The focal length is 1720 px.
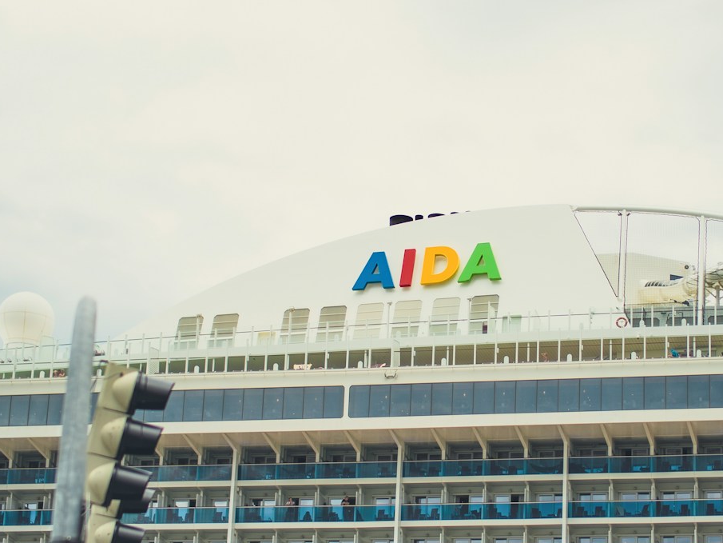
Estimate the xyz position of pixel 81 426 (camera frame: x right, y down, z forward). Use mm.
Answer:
(-2601, 1445, 16165)

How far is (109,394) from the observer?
1656cm

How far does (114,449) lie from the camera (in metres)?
16.3

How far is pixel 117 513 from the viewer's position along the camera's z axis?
16.3m

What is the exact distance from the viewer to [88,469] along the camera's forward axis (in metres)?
16.5

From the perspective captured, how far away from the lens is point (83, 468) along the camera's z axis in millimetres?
16445

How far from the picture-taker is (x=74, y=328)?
1707 centimetres

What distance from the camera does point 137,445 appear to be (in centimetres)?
1637

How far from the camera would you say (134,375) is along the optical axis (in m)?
16.4

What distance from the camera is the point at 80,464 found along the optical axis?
16132mm
